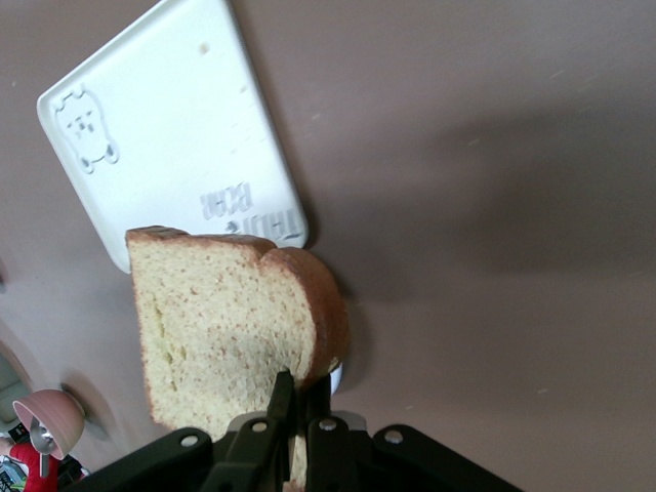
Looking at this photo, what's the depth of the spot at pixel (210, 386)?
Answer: 7 in
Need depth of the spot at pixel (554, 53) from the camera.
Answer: 10 in
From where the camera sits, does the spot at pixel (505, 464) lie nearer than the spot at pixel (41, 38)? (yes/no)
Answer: yes
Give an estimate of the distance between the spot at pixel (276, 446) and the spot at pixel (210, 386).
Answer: 3 in
